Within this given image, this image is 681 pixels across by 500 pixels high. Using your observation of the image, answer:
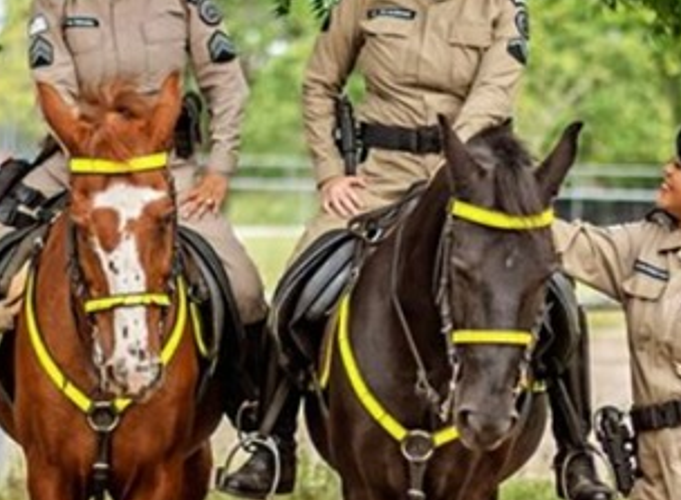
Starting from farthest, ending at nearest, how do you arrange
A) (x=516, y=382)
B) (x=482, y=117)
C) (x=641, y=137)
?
(x=641, y=137) > (x=482, y=117) > (x=516, y=382)

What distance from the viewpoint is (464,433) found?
6.48m

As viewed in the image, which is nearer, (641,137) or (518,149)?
(518,149)

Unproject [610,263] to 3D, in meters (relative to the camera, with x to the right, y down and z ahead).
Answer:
(0.84, 0.04, 7.47)

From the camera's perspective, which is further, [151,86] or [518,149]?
[151,86]

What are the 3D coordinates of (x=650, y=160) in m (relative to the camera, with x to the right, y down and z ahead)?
(6.17, -1.78, 47.52)

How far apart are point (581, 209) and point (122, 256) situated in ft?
93.9

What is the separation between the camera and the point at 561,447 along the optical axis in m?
8.08

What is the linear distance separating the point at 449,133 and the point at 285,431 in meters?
1.79

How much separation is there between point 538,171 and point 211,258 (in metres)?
1.85

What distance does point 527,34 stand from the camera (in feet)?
26.6

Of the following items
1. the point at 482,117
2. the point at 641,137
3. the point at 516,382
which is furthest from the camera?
the point at 641,137

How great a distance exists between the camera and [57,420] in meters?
7.61

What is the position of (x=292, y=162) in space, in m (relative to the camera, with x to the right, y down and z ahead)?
(-0.93, -1.69, 46.08)

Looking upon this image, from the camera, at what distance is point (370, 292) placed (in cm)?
740

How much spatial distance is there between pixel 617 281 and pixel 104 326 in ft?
5.33

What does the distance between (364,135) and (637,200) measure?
2501cm

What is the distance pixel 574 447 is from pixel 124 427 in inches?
59.9

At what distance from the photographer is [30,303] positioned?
25.3ft

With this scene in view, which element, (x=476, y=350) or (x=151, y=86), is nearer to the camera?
(x=476, y=350)

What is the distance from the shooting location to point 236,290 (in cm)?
831

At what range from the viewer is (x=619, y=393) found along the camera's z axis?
20.1m

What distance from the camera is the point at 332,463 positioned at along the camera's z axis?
7700mm
